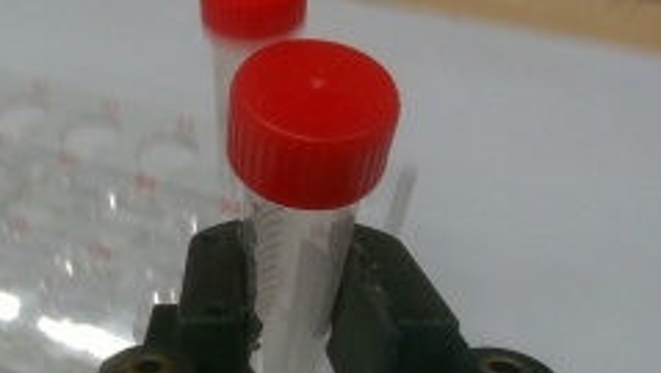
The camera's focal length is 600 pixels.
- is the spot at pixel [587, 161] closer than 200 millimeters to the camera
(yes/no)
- no
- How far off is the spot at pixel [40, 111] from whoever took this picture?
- Around 167 millimeters.
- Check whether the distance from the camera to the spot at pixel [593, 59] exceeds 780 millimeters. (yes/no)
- no
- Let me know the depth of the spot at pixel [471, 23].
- Around 343 millimeters.
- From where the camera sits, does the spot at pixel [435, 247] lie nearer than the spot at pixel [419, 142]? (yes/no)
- yes
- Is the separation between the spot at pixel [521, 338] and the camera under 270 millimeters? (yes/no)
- yes
